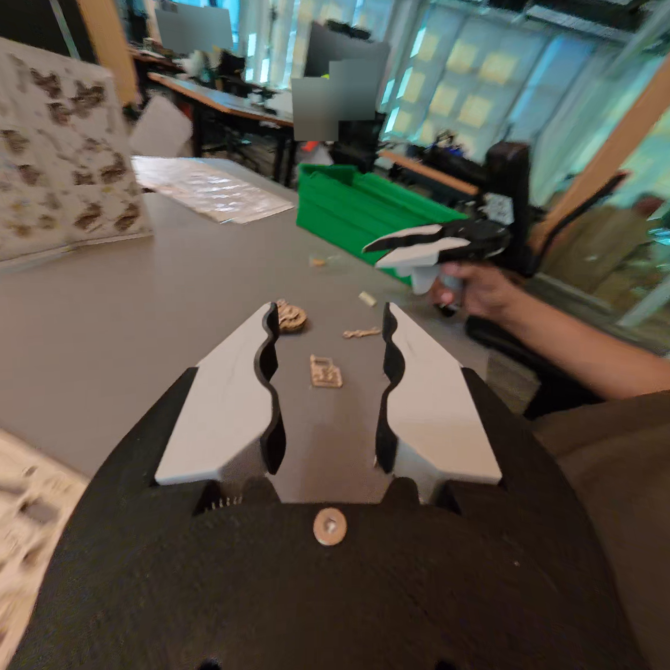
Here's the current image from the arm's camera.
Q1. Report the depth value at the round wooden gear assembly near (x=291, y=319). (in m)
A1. 0.296 m.

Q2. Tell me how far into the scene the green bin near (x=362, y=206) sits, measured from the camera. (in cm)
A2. 45.4 cm.

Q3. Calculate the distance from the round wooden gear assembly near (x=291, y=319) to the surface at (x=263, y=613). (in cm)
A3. 26.4 cm.

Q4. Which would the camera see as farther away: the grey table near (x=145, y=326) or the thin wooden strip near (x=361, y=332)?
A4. The thin wooden strip.

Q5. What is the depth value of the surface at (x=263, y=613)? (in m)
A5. 0.041 m.

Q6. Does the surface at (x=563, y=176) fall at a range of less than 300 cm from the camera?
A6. Nope.

